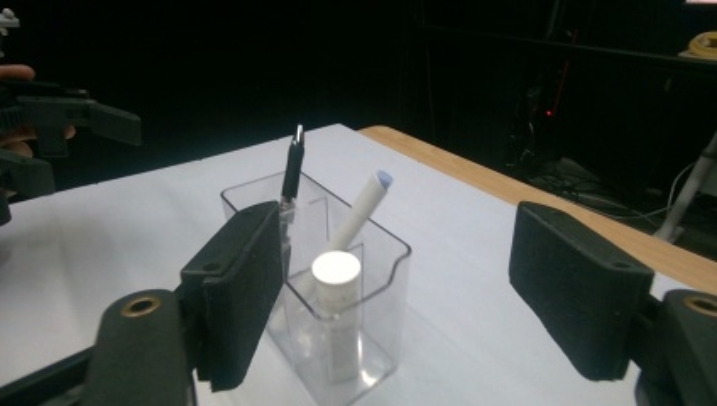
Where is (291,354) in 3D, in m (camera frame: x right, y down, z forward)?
(-0.044, 0.099, 0.241)

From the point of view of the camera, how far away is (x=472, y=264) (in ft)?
1.128

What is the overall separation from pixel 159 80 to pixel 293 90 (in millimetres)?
389

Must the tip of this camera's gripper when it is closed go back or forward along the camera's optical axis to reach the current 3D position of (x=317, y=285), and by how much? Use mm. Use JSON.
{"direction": "forward", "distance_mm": 89}

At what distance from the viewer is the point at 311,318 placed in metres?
0.183

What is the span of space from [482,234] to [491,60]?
1320 mm

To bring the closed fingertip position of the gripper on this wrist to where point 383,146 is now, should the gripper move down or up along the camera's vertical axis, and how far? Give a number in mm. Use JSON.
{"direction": "up", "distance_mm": 97}

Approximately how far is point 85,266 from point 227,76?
800 millimetres

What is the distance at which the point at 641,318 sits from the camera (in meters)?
0.067

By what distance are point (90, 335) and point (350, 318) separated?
0.708 feet

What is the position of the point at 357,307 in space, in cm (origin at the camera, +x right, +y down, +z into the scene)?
(0.0, 5.2, 18.5)

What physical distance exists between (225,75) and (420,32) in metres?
0.761

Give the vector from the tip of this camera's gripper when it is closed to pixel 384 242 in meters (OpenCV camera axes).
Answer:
(0.007, 0.017, 0.106)

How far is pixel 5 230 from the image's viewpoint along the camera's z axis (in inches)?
14.81

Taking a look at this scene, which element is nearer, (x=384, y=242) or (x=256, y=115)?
(x=384, y=242)

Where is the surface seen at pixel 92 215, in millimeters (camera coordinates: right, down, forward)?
(-295, 14, 405)

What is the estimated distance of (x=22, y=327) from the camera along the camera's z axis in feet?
0.903

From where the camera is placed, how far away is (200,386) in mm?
238

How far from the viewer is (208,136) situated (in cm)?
102.5

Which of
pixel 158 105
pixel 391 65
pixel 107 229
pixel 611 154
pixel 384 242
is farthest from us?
pixel 611 154

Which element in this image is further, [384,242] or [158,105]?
[158,105]

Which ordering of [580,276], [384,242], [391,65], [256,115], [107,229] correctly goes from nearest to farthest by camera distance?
[580,276]
[384,242]
[107,229]
[256,115]
[391,65]

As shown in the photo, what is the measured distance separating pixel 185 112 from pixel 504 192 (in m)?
0.837

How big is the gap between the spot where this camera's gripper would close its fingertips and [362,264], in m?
0.134

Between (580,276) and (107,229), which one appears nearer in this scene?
(580,276)

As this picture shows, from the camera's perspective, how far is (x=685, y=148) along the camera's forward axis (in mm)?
1433

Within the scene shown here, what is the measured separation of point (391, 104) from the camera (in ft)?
4.868
